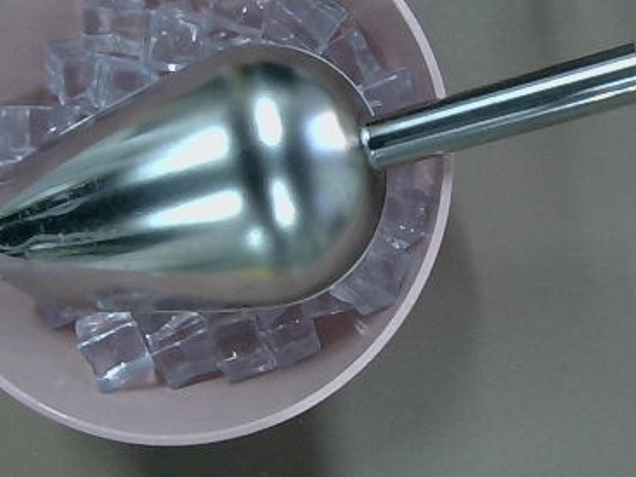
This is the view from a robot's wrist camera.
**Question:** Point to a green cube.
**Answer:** green cube not found

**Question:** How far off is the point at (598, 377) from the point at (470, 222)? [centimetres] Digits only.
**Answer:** 9.2

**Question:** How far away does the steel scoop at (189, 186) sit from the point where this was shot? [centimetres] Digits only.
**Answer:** 27.8

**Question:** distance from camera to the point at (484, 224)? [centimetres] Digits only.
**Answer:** 36.8

